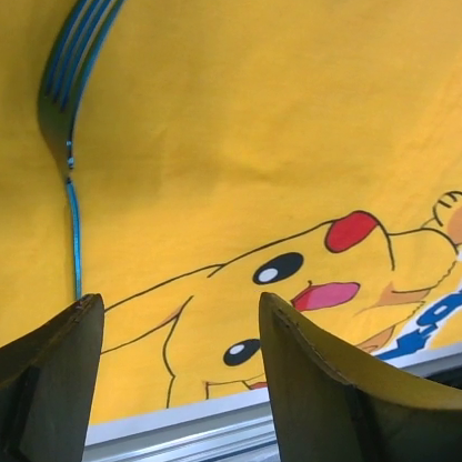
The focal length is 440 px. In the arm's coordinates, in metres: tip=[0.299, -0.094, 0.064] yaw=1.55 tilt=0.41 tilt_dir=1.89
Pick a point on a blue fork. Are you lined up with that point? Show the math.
Blue fork: at (86, 28)
Spot straight below the gripper: (137, 222)
Offset right in the picture ~ -0.012 m
Offset up in the picture ~ 0.081 m
Picture right, in the arm's axes = (cos(yaw), sin(yaw)) = (cos(1.55), sin(1.55)) = (0.021, 1.000)
Picture up, in the arm's axes = (-sin(yaw), cos(yaw)) = (-1.000, 0.021)
Move = offset right * picture right + offset up * picture up = -0.012 * (0.021, 1.000) + 0.081 * (-1.000, 0.021) = (-0.081, -0.010) m
New position = tip + move = (0.299, -0.094) + (-0.081, -0.010) = (0.218, -0.104) m
Distance to move = sqrt((-0.081)**2 + (-0.010)**2) = 0.082 m
Lined up (within 0.02 m)? 0.082 >= 0.02, so no
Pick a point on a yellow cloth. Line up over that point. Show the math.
Yellow cloth: at (255, 113)
Spot straight below the gripper: (137, 222)
Offset right in the picture ~ 0.050 m
Offset up in the picture ~ 0.040 m
Picture right, in the arm's axes = (cos(yaw), sin(yaw)) = (cos(1.55), sin(1.55)) = (0.021, 1.000)
Picture up, in the arm's axes = (-sin(yaw), cos(yaw)) = (-1.000, 0.021)
Move = offset right * picture right + offset up * picture up = 0.050 * (0.021, 1.000) + 0.040 * (-1.000, 0.021) = (-0.039, 0.051) m
New position = tip + move = (0.299, -0.094) + (-0.039, 0.051) = (0.260, -0.043) m
Distance to move = sqrt((-0.039)**2 + 0.051**2) = 0.064 m
Lined up already (within 0.02 m)? 0.064 >= 0.02, so no
